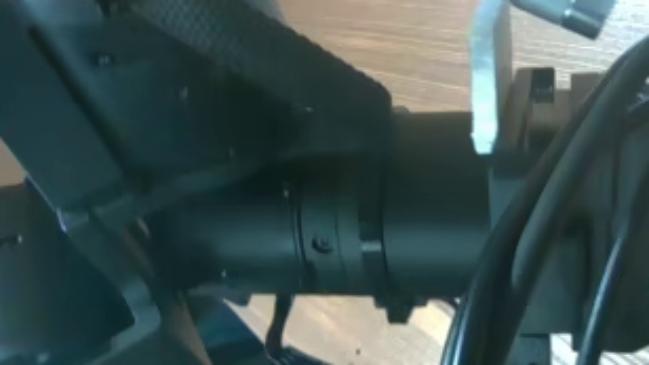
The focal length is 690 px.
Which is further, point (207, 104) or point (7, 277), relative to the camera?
point (7, 277)

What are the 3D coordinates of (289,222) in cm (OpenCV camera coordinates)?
(-0.8, 1.1, 18.7)

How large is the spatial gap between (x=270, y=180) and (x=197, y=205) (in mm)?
22

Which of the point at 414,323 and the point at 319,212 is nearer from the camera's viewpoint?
the point at 319,212

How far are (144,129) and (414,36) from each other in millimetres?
349

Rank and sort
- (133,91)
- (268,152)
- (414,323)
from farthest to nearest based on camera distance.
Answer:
(414,323)
(268,152)
(133,91)

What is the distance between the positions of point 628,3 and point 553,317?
0.233 meters

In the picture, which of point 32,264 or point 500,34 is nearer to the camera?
point 500,34

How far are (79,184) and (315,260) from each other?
0.060 m

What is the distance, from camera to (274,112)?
0.174 m

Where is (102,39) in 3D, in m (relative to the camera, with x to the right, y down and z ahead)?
(-0.042, -0.028, 0.145)

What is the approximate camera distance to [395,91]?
50.9 cm

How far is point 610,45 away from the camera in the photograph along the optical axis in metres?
0.338

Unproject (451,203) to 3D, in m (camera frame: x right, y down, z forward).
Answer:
(0.033, 0.005, 0.173)

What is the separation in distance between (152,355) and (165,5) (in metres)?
0.090

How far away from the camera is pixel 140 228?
194 mm

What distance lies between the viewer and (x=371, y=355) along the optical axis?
1.811 ft

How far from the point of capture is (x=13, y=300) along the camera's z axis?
184mm

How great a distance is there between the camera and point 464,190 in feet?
0.567

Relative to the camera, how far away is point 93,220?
6.94 inches

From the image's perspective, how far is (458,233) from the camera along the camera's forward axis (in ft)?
0.567

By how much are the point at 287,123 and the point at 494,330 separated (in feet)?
0.342

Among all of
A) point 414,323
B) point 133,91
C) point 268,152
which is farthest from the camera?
point 414,323
